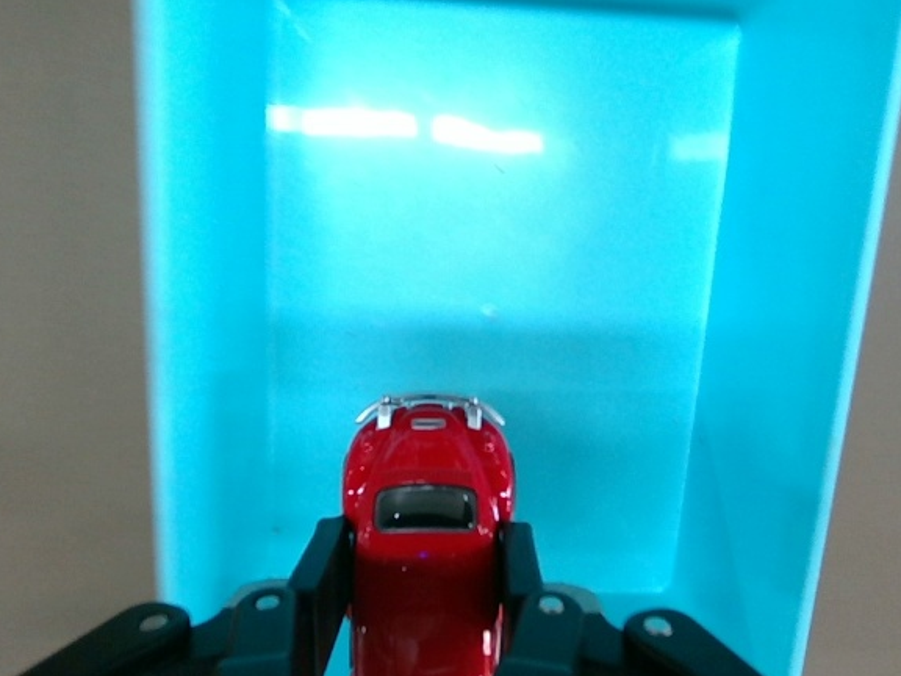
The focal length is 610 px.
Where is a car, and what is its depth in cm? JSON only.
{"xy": [427, 474], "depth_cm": 14.5}
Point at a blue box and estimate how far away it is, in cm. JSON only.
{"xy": [570, 193], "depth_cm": 29.3}
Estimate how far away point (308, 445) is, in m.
0.309
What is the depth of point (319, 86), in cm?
28.1
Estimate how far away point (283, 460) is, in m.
0.311
